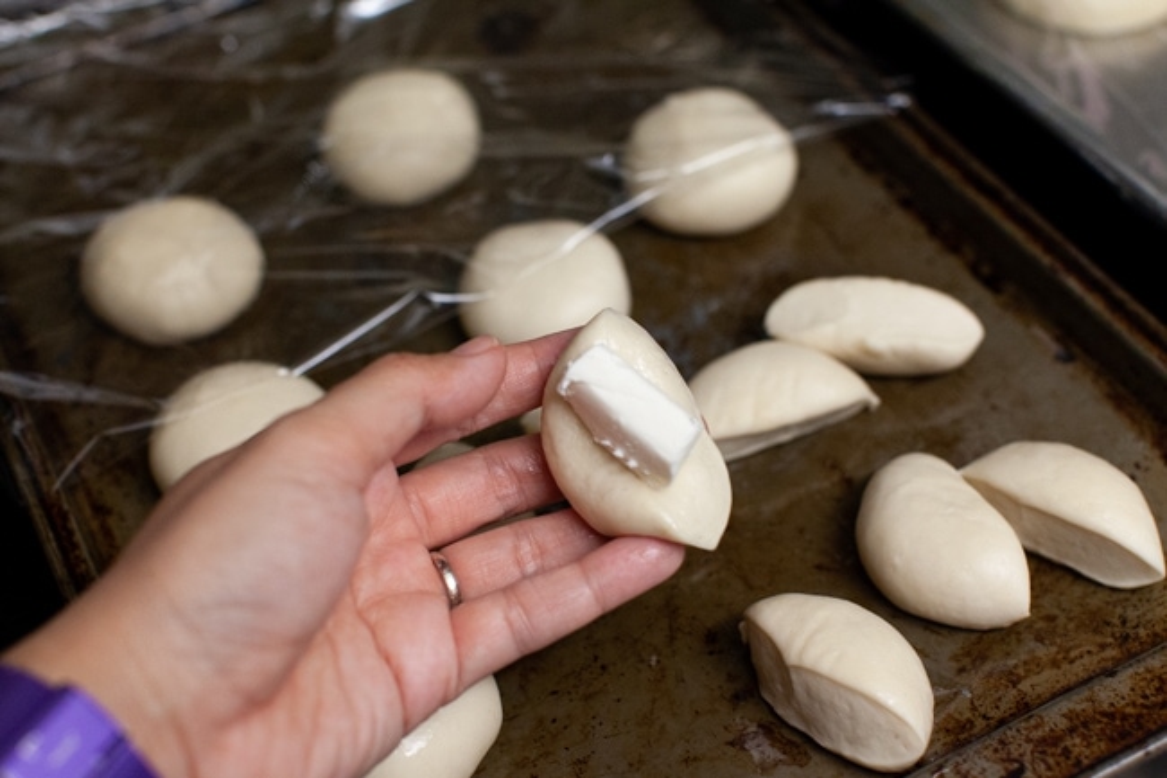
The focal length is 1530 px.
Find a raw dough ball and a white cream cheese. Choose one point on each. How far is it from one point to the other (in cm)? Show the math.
Raw dough ball: at (614, 478), depth ≈ 38.8 cm
White cream cheese: at (629, 414), depth ≈ 37.4 cm
Difference in the image plane ≈ 1.7 cm
Depth difference = 38.8 − 37.4 = 1.4 cm
Distance = √(difference in the image plane² + depth difference²) = √(1.7² + 1.4²) = 2.2 cm
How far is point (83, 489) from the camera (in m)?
0.47
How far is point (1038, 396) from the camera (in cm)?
47.8
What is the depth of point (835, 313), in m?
0.48
